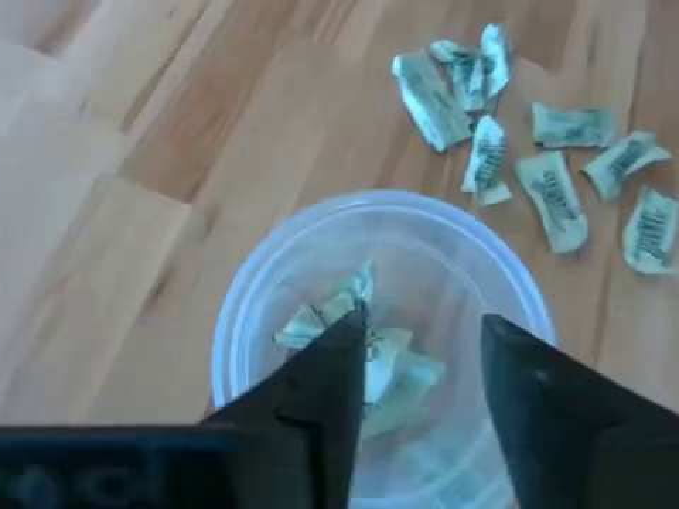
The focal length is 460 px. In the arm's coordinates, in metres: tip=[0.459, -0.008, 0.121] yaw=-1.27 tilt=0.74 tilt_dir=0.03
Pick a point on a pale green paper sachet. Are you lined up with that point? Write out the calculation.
Pale green paper sachet: at (650, 233)
Spot straight below the gripper: (352, 384)
Gap right in the image ~ 0.178 m
Gap up in the image ~ 0.091 m
Image right, in the arm's axes = (cos(yaw), sin(yaw)) = (cos(-1.27), sin(-1.27)) = (0.296, -0.955)
Image up, in the arm's axes = (-sin(yaw), cos(yaw)) = (0.955, 0.296)
Move = gap right * image right + gap up * image up = 0.178 * (0.296, -0.955) + 0.091 * (0.955, 0.296) = (0.140, -0.143) m
Goal = tip + move = (0.459, -0.008) + (0.140, -0.143) = (0.599, -0.151) m
Distance to move = sqrt(0.140**2 + (-0.143)**2) = 0.200 m
Lined up (within 0.02 m)? 0.200 >= 0.02, so no
